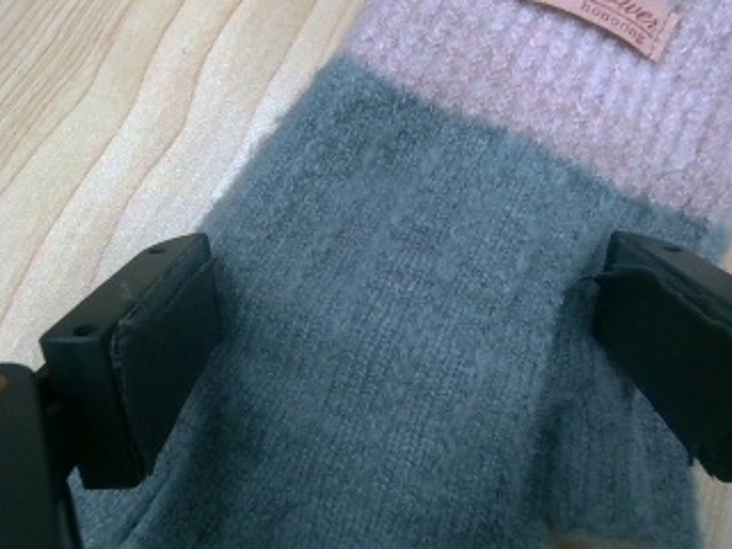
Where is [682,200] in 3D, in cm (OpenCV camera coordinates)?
(7.0, -1.7, 10.8)

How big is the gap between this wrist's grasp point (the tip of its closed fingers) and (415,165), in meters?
0.02

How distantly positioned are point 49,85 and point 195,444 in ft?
0.33

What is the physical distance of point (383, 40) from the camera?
0.12m

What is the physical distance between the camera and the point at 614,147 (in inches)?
4.38

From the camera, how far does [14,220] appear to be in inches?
4.57

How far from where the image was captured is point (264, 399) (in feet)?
0.30

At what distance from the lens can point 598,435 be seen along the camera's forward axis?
90mm

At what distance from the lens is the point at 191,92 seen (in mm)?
128

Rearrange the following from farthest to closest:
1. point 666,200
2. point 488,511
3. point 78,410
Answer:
point 666,200
point 488,511
point 78,410

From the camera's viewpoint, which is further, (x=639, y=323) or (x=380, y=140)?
(x=380, y=140)

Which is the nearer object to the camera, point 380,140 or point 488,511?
point 488,511

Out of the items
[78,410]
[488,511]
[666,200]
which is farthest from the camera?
[666,200]

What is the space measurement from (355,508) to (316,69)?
106mm

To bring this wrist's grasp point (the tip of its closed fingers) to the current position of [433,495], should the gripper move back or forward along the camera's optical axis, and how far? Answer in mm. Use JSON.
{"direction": "back", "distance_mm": 21}

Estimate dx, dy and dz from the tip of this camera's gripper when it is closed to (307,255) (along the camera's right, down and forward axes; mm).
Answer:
(-19, 1, -6)

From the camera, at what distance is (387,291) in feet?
0.32

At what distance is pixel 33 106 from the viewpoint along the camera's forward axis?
126mm

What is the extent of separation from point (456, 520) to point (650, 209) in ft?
0.25

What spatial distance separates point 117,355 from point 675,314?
8.0 cm

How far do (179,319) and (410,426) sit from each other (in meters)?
0.04

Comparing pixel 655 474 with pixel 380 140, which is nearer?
pixel 655 474

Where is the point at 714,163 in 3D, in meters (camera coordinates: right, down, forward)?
(0.082, -0.026, 0.115)

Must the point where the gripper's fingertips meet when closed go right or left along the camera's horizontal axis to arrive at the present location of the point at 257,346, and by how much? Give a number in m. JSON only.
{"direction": "left", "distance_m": 0.028}

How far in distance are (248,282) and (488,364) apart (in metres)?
0.05

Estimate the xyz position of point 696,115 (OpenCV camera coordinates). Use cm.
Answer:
(8.0, -3.8, 11.7)

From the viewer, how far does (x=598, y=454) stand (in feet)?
0.29
